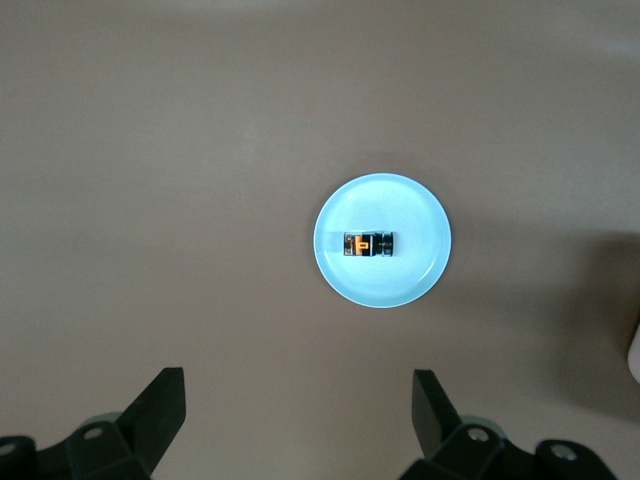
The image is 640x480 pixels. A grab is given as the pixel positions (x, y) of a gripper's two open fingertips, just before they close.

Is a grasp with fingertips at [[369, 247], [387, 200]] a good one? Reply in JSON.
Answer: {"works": false, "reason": "finger_hits_object"}

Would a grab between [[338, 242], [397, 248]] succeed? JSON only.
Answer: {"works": true}

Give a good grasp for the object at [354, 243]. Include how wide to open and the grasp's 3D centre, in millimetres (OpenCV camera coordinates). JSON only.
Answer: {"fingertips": [[367, 225], [368, 259]], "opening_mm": 48, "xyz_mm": [62, -3, 538]}

